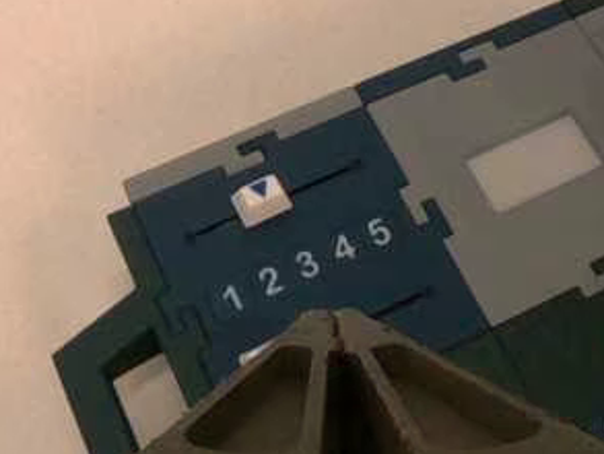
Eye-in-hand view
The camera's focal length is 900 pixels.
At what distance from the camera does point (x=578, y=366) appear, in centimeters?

32.3

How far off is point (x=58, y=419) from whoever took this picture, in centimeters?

38.2

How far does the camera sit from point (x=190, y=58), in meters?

0.450

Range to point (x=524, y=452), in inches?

3.6

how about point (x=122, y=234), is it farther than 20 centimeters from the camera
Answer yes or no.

yes

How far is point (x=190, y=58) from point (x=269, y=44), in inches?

1.6

